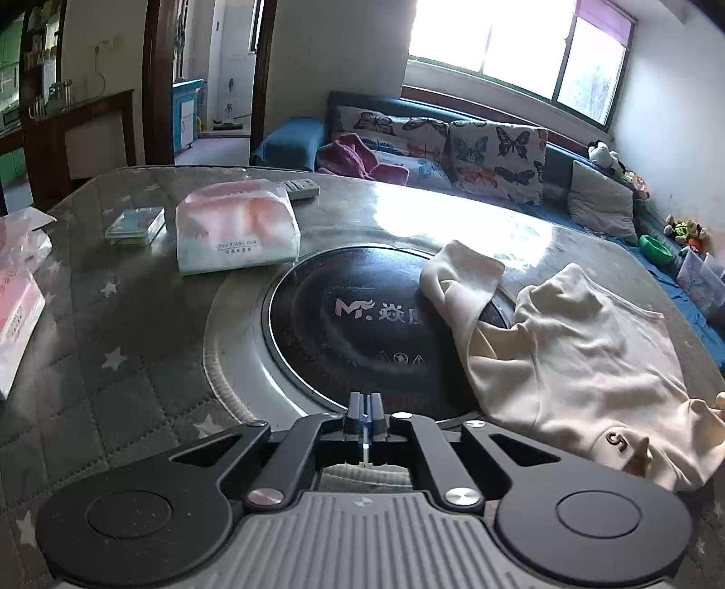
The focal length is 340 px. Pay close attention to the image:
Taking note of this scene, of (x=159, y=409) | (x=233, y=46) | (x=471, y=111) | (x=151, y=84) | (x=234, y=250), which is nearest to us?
(x=159, y=409)

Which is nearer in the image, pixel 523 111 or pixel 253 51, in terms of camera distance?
pixel 523 111

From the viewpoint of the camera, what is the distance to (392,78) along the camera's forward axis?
1.574m

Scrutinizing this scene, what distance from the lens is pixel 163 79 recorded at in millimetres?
1499

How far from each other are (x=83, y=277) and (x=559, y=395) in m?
0.487

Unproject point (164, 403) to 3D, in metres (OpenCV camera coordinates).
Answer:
(-0.136, 0.058, 0.196)

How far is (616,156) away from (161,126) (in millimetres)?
3310

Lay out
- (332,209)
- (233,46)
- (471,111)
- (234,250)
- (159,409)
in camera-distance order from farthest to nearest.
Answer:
(233,46) → (471,111) → (332,209) → (234,250) → (159,409)

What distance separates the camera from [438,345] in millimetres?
287

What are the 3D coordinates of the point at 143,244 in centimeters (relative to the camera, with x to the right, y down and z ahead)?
(-25.2, -8.6, 31.9)

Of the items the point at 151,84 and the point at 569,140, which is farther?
the point at 569,140

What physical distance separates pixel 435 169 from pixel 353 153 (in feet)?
1.523

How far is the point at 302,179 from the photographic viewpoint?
1.713 ft

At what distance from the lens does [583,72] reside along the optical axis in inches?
74.44

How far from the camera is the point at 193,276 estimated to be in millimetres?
296

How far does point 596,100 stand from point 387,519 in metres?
3.603

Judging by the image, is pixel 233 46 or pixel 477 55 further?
pixel 233 46

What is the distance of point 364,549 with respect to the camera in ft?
0.159

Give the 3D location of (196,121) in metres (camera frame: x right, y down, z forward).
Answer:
(-1.780, -2.108, 2.799)

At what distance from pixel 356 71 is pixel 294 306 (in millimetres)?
1865

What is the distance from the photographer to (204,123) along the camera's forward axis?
3.226m

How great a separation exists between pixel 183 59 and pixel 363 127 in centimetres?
299.9

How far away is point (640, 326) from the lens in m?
0.373
